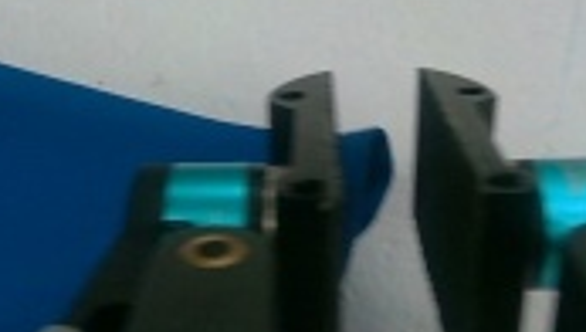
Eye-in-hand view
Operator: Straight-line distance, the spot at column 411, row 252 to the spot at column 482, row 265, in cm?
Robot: 4.8 centimetres
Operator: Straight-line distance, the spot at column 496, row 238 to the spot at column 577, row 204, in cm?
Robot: 1.0 centimetres
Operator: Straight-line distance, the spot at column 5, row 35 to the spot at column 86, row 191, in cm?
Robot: 5.6 centimetres
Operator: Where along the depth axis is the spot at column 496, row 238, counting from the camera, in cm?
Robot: 8.0 centimetres
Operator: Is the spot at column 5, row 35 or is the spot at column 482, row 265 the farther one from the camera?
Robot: the spot at column 5, row 35
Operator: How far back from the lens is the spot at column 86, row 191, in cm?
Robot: 12.8 centimetres
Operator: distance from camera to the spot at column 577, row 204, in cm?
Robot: 8.1 centimetres
